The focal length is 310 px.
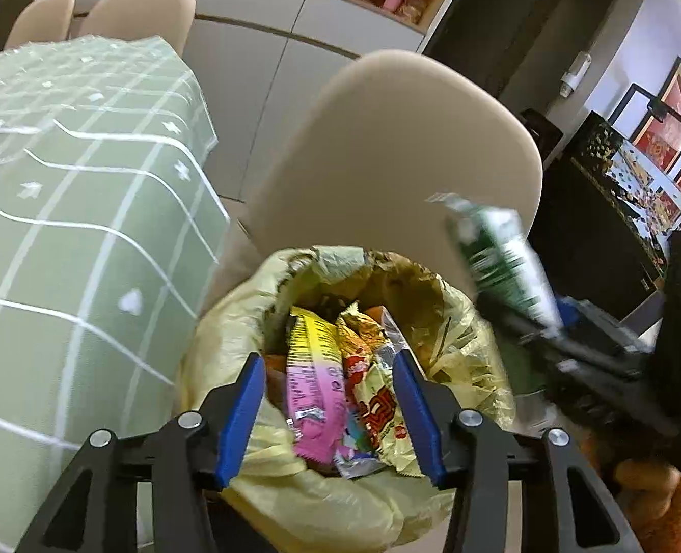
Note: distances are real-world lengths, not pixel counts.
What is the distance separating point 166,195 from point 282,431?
0.490 ft

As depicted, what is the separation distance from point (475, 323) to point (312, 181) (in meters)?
0.306

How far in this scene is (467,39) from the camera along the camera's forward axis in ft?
6.064

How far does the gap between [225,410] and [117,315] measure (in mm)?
76

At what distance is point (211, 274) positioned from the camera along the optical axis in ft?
0.708

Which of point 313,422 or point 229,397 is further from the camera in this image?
point 313,422

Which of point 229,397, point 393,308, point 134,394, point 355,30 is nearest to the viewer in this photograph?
point 229,397

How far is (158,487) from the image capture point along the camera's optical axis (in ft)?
0.152

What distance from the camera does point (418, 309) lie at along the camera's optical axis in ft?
0.964

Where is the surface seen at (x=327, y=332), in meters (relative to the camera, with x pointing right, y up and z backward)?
(-0.010, -0.044, -0.240)

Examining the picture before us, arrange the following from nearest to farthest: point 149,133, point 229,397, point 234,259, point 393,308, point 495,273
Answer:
1. point 229,397
2. point 495,273
3. point 149,133
4. point 393,308
5. point 234,259

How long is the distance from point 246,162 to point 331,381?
1.160m

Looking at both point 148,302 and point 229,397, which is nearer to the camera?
point 229,397

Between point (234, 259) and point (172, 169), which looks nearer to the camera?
point (172, 169)

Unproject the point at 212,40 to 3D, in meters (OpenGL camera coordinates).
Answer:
(-0.423, 0.812, -0.777)

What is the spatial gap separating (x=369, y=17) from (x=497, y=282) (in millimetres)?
1055

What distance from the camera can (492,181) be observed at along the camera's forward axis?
0.418m

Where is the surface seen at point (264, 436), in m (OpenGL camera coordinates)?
(-0.039, -0.082, -0.143)

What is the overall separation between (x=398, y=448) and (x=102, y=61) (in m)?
0.534

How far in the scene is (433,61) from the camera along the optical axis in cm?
38.3

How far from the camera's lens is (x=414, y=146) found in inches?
16.29

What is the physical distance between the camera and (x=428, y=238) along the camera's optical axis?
1.541ft

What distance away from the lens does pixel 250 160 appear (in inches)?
45.74
